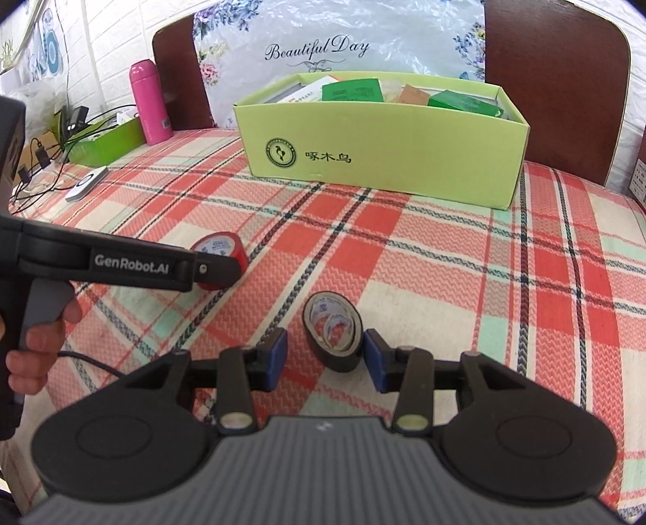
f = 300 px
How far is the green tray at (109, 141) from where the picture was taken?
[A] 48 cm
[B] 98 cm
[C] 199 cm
[A] 48 cm
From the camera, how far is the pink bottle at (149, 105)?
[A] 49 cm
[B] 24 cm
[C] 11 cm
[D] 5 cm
[A] 49 cm
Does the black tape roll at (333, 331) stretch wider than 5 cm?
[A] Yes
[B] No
[B] No
